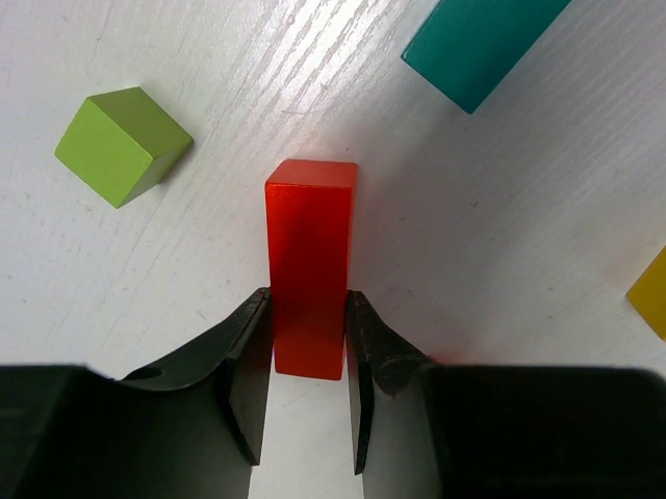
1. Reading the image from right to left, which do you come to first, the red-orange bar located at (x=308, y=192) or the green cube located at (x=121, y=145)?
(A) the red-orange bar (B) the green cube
A
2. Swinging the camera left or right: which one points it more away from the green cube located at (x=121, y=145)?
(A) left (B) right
B
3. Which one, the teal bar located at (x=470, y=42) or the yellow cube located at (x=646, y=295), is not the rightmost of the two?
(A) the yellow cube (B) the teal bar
B
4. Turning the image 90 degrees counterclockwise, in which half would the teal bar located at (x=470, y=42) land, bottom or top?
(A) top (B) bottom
A
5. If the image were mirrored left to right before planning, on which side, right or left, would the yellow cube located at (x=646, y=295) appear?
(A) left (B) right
A
